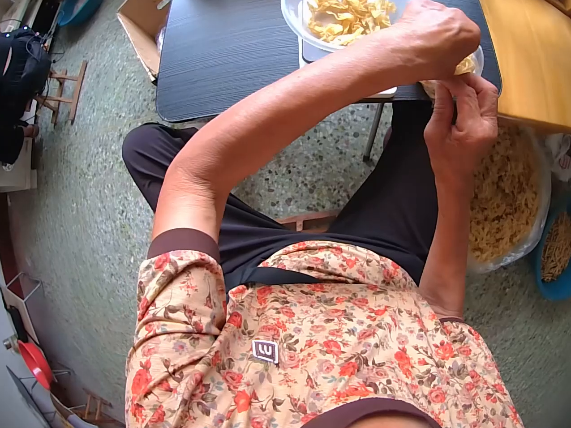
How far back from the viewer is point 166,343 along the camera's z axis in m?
0.160

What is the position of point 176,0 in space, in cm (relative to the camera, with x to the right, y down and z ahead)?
(-24.3, -41.6, 40.1)

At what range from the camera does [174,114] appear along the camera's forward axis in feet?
1.356

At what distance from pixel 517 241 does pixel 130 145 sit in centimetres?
105.2

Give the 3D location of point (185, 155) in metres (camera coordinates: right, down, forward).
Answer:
(-0.097, -0.053, 0.248)

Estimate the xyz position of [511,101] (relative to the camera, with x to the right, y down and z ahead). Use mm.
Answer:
(442, -216, 373)

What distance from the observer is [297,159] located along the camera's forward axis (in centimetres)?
89.3

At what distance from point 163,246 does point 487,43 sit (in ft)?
1.809

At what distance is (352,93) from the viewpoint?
0.657 feet

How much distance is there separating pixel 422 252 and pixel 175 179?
0.365 metres

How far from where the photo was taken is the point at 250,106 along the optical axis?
221 millimetres

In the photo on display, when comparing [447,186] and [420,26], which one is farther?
[447,186]

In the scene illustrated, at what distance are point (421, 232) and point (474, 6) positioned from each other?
0.438m

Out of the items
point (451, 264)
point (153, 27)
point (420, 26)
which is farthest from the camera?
point (153, 27)

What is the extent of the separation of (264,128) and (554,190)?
125.9 cm

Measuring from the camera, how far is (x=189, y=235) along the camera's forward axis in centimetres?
20.7

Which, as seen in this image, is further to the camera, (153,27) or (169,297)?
(153,27)

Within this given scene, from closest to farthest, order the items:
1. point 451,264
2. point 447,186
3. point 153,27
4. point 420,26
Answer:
point 420,26 < point 447,186 < point 451,264 < point 153,27

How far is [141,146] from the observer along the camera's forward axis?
450 mm

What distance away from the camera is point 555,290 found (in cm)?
77.4

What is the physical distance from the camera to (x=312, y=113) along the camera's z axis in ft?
0.712

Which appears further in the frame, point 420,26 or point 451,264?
point 451,264

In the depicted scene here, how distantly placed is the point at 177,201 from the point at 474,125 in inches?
11.07
